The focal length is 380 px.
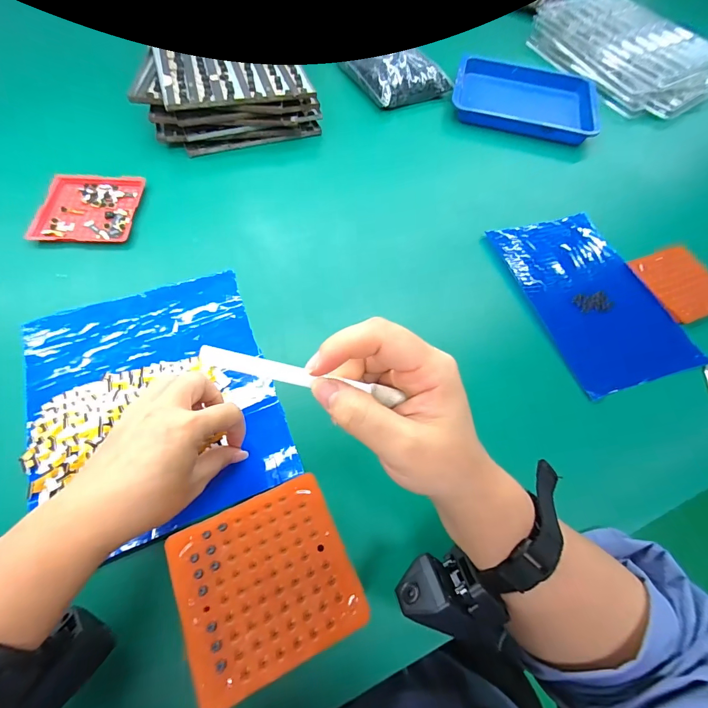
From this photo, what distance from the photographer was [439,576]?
222 millimetres

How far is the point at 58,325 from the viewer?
0.360 metres

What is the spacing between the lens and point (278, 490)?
0.229m

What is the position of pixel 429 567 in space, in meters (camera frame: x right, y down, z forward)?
(0.045, 0.127, 0.226)

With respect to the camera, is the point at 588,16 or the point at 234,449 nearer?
the point at 234,449

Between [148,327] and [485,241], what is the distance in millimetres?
381

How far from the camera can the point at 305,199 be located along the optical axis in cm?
46.4

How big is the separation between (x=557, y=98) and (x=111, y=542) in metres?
0.800

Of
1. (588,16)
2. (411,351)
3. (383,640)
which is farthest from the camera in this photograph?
(588,16)

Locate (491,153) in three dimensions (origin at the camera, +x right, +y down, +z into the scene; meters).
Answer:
(0.213, -0.310, 0.585)

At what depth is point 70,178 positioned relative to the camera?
44.3 cm

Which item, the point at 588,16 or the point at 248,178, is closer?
the point at 248,178

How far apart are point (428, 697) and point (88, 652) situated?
232mm

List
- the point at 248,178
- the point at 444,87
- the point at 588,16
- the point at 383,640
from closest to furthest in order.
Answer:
the point at 383,640 → the point at 248,178 → the point at 444,87 → the point at 588,16

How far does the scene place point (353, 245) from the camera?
419 millimetres

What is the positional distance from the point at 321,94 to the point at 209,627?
62.8 cm

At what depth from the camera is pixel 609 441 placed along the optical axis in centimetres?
34.9

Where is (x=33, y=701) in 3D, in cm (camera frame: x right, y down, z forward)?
(-16.7, 18.1, 19.7)

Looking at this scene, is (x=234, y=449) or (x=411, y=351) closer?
(x=411, y=351)

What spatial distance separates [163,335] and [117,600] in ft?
0.692

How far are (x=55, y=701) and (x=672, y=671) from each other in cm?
34.1

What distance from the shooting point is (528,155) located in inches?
22.96

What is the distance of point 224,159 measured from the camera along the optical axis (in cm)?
48.4
